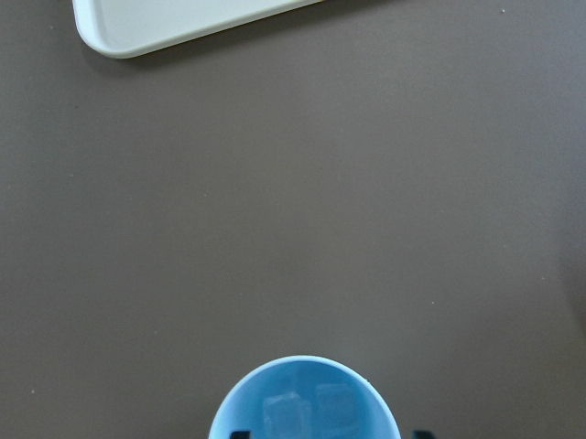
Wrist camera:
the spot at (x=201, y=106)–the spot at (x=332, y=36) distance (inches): 4.0
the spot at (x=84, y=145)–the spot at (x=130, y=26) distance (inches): 3.7
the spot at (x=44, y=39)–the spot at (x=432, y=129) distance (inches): 11.2
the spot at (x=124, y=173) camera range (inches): 11.1
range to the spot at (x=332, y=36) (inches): 11.4
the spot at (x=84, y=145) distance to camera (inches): 11.4
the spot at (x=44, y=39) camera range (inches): 12.2
